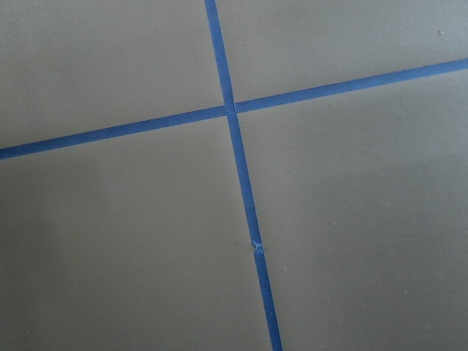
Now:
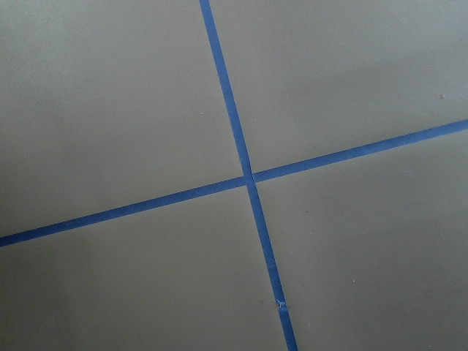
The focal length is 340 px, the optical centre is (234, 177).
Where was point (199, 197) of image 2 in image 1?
[173, 126]
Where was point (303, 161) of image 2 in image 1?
[290, 92]
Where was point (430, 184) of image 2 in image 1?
[420, 126]
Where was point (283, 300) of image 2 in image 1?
[259, 241]
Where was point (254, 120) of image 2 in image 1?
[240, 42]
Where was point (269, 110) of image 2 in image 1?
[257, 33]
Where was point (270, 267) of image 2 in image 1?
[247, 206]
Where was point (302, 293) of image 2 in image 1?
[280, 235]
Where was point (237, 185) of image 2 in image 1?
[216, 115]
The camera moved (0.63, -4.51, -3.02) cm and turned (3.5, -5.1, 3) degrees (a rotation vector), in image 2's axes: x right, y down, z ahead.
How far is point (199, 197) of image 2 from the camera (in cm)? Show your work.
In image 1: (173, 126)
Lens distortion: small
Without the rotation = (173, 126) rotated by (-3.5, 5.1, -3) degrees = (202, 150)
Shift in y = 150 - 197 = -47 px
Pixels from centre = 150 - 177 = -27 px
Depth = (focal length * move down - pixels from centre * move ahead) / shift = (340 * (-4.51) - (-27) * (-3.02)) / (-47) = (-1533.4 - 81.54) / (-47) = -1614.94 / (-47) = 34.4 cm
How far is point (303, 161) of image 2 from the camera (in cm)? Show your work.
In image 1: (290, 92)
Lens distortion: small
Without the rotation = (290, 92) rotated by (-3.5, 5.1, -3) degrees = (317, 109)
Shift in y = 109 - 161 = -52 px
Pixels from centre = 109 - 177 = -68 px
Depth = (focal length * move down - pixels from centre * move ahead) / shift = (340 * (-4.51) - (-68) * (-3.02)) / (-52) = (-1533.4 - 205.36) / (-52) = -1738.76 / (-52) = 33.4 cm
